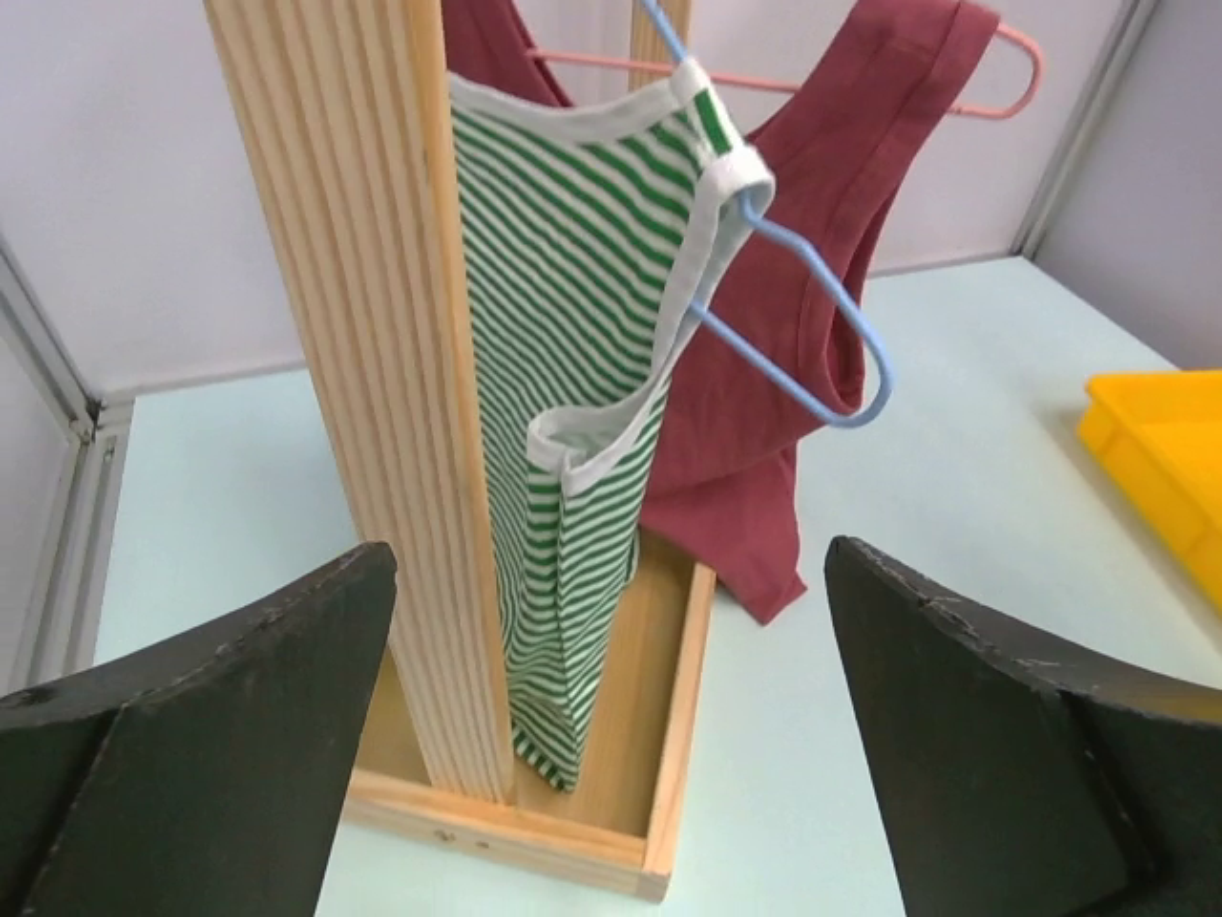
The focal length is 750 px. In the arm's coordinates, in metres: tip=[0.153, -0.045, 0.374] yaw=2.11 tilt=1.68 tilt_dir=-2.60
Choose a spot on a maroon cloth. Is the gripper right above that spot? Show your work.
Maroon cloth: at (842, 144)
Spot straight below the gripper: below the picture
Gap right in the picture ≈ 0.116 m
Gap up in the picture ≈ 0.283 m
Picture right, in the arm's axes = (cos(yaw), sin(yaw)) = (cos(2.11), sin(2.11)) = (-0.513, 0.858)
Picture up, in the arm's axes = (-sin(yaw), cos(yaw)) = (-0.858, -0.513)
Move = gap right × picture right + gap up × picture up = 0.116 × (-0.513, 0.858) + 0.283 × (-0.858, -0.513) = (-0.302, -0.046) m
New position = tip + move = (0.153, -0.045) + (-0.302, -0.046) = (-0.149, -0.091) m
Length of the move = √((-0.302)² + (-0.046)²) = 0.305 m
Lined up (within 0.02 m)? 0.305 ≥ 0.02, so no
